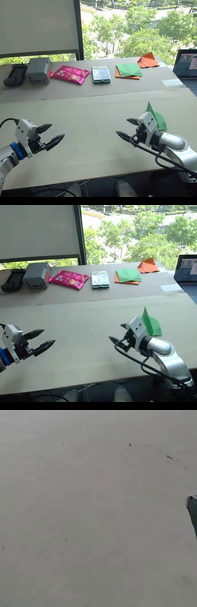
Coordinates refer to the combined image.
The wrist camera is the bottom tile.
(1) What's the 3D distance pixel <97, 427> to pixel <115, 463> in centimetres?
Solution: Approximately 4.6 centimetres
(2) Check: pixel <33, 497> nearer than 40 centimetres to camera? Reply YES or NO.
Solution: YES
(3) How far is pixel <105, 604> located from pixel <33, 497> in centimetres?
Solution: Approximately 8.1 centimetres
